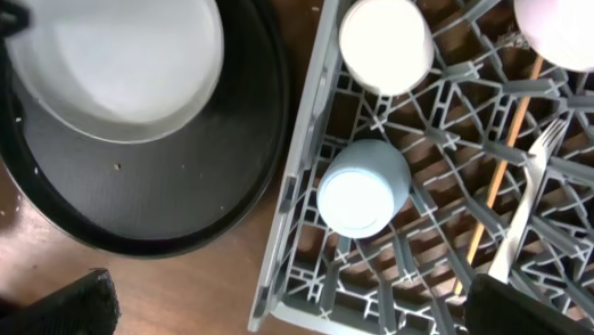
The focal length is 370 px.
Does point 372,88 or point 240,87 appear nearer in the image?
point 372,88

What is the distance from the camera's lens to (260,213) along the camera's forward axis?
403mm

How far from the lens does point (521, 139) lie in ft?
1.068

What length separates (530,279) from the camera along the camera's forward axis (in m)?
0.340

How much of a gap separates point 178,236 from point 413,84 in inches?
11.97

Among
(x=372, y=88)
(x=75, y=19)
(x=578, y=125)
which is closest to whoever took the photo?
(x=372, y=88)

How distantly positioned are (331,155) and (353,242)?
0.093 meters

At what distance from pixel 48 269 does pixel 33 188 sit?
0.112 metres

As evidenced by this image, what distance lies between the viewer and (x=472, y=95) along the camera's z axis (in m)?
0.331

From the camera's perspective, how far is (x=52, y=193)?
44.2cm

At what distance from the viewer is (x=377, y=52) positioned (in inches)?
10.01

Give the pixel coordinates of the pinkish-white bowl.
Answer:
(580, 3)

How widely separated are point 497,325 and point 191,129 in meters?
0.360

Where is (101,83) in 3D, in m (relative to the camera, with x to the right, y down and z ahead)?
(-0.209, -0.090, 0.387)

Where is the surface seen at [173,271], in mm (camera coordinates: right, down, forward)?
(-146, 123, 437)

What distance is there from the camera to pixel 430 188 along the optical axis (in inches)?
14.04

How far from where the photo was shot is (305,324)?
0.387 metres

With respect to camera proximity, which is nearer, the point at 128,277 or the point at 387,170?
the point at 387,170
